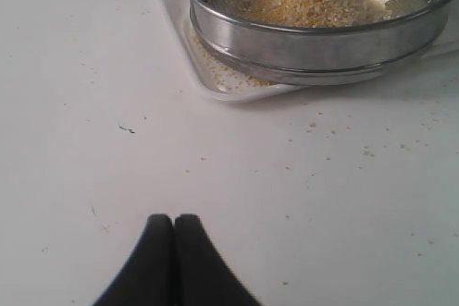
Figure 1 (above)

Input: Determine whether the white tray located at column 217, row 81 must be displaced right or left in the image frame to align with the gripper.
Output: left
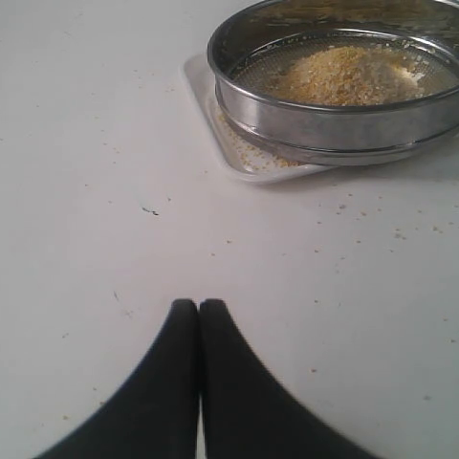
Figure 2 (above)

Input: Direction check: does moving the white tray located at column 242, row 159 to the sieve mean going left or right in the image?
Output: right
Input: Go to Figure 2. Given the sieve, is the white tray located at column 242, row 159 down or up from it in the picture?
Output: down
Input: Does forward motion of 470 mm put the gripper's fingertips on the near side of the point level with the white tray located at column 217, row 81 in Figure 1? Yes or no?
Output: no
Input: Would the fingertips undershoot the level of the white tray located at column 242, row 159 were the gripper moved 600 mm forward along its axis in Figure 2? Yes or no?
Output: no
